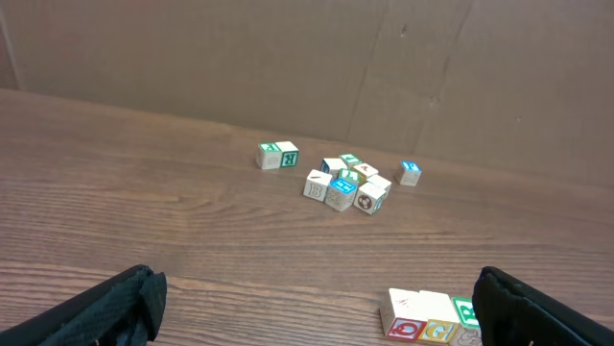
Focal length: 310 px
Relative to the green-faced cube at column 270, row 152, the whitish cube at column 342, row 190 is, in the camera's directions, 10cm to the right, 6cm down and 6cm back.
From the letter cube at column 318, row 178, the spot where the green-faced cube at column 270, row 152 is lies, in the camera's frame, 7cm to the left, 4cm up and 4cm forward.
